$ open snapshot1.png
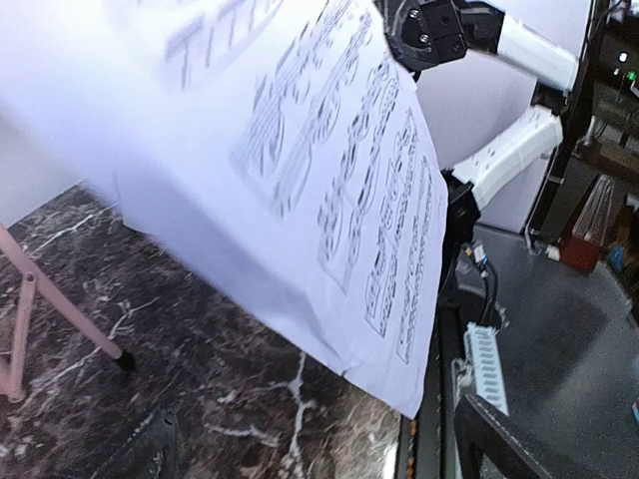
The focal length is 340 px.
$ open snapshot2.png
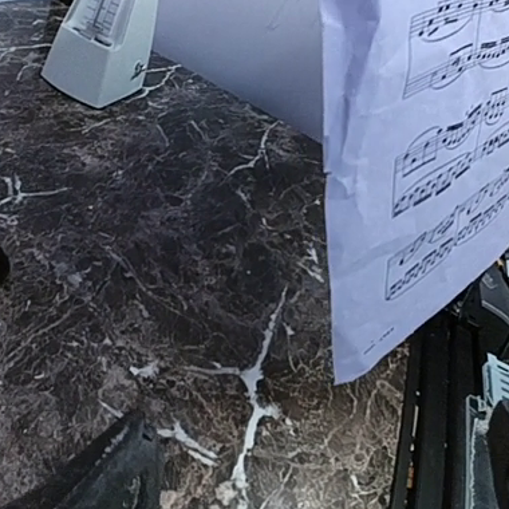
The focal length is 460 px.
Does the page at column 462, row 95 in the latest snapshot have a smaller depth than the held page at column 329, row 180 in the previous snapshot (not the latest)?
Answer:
no
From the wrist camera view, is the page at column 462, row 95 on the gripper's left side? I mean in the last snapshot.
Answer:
no
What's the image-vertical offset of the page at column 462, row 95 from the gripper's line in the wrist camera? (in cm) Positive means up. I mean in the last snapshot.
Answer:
5.7
